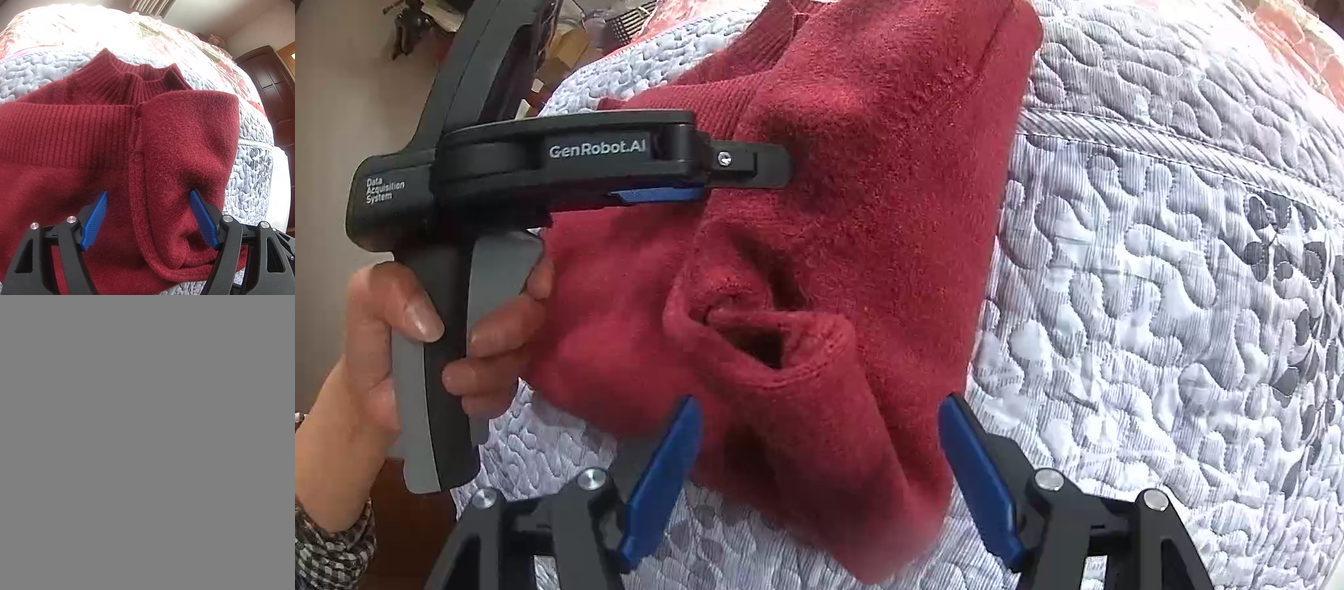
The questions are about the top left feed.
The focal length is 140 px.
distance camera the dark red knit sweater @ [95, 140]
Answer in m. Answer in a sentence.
The photo places the dark red knit sweater @ [95, 140] at a depth of 0.134 meters.

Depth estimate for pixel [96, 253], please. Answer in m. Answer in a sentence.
Pixel [96, 253] sits 0.110 meters from the camera.

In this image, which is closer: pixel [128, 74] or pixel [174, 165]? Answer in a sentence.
Looking at pixel [128, 74] and pixel [174, 165], the camera sits closer to pixel [174, 165].

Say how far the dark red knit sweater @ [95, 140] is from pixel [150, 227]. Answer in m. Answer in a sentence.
The dark red knit sweater @ [95, 140] and pixel [150, 227] sit about 0.098 meters from each other.

